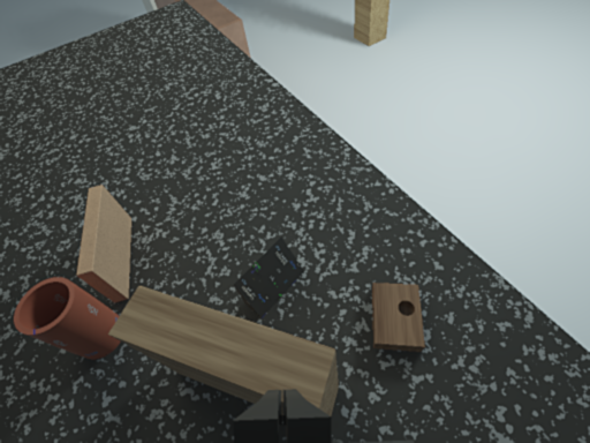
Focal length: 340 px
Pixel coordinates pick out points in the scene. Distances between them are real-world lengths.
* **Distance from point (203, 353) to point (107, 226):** 25.4 cm
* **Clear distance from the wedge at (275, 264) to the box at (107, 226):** 14.5 cm
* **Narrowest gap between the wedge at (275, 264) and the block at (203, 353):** 3.9 cm
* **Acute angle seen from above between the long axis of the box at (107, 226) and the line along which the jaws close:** 78°
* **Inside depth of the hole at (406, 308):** 1.4 cm
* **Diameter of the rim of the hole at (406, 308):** 1.7 cm
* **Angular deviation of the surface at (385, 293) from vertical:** 90°
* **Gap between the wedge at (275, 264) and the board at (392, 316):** 8.0 cm
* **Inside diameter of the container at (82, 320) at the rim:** 4.6 cm
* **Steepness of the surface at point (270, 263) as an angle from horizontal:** 61°
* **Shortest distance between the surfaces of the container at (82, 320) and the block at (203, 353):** 7.9 cm
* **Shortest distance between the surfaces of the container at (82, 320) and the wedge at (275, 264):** 13.9 cm
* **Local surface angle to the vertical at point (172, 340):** 90°
